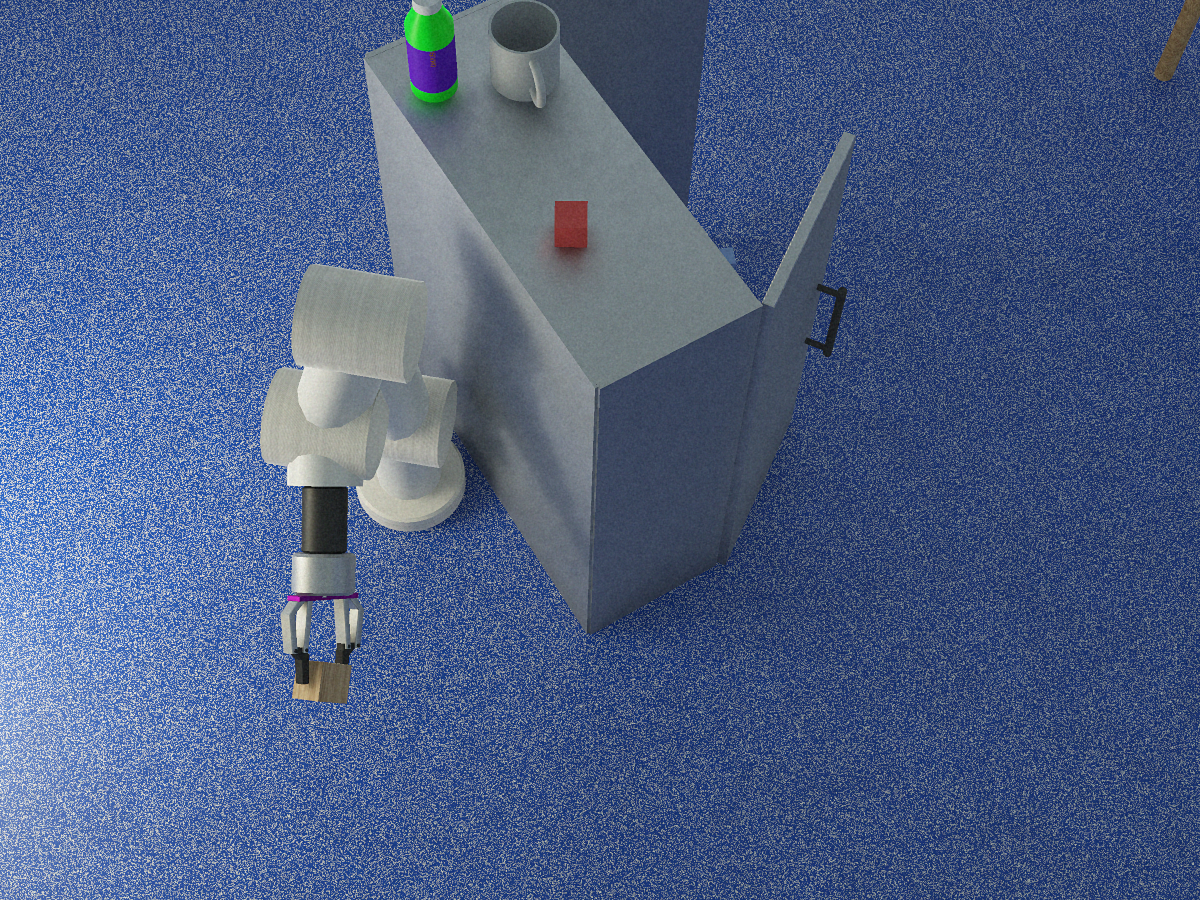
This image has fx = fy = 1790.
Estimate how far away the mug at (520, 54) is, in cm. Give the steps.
Actual size ≈ 7.3 cm
Edges: (489, 54), (559, 54)
Size in the image = 559 - 489 = 70 px
Depth = focal length * actual size / size in the image = 1790 * 7.3 / 70 = 186.7 cm
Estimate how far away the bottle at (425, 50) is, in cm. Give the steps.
Actual size ≈ 4.9 cm
Edges: (407, 52), (455, 48)
Size in the image = sqrt((455 - 407)^2 + (52 - 48)^2) = 48 px
Depth = focal length * actual size / size in the image = 1790 * 4.9 / 48 = 182.7 cm
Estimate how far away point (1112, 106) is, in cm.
270.4
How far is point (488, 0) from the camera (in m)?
1.972
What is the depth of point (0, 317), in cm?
248.4
